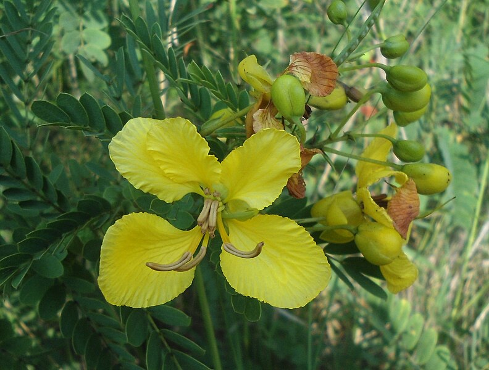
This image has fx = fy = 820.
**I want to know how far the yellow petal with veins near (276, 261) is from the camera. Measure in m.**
Roughly 0.177 m.

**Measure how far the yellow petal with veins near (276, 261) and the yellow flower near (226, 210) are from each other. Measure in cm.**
Close to 1.7 cm.

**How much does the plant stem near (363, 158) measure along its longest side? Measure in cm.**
Roughly 1.9 cm at its longest.

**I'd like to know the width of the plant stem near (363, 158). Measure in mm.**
Around 1 mm across.

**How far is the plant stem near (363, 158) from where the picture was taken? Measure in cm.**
19.0 cm or so.

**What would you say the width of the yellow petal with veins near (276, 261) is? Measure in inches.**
About 0.7 in.

